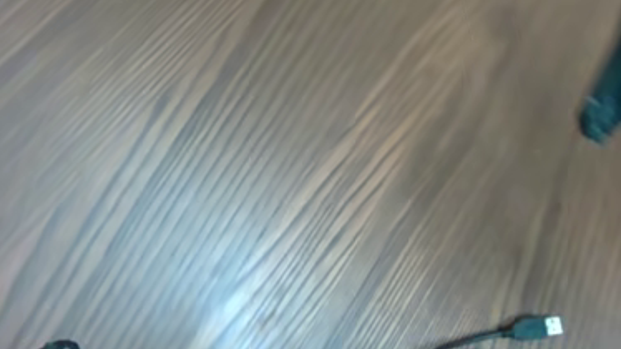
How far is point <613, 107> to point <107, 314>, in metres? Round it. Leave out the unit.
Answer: 0.30
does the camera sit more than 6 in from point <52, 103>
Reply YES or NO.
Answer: YES
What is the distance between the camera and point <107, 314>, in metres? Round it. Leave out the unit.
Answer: 0.34
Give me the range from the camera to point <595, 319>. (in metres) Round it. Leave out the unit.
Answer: 0.40
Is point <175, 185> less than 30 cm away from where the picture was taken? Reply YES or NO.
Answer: NO
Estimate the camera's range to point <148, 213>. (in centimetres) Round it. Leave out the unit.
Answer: 37
